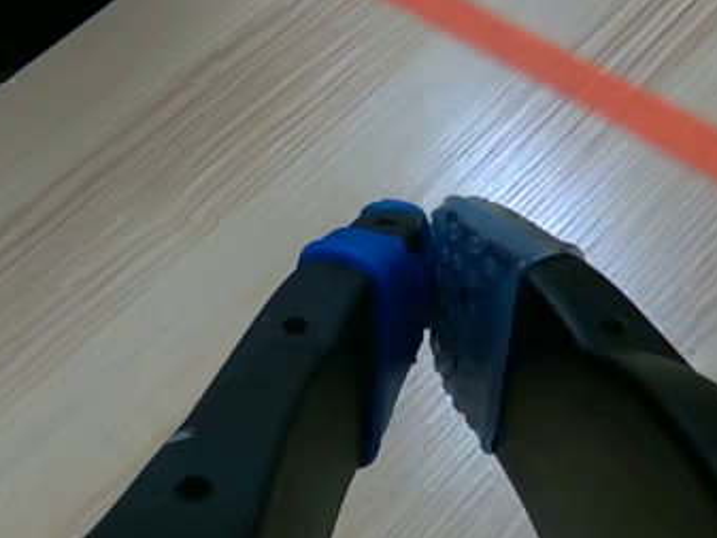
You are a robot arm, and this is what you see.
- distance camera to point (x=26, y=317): 314 millimetres.
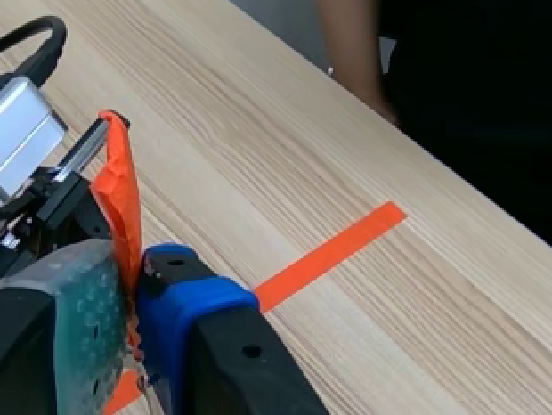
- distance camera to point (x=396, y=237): 541 millimetres.
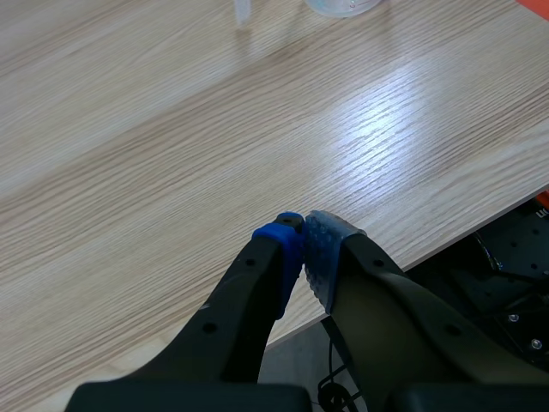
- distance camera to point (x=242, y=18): 291 millimetres.
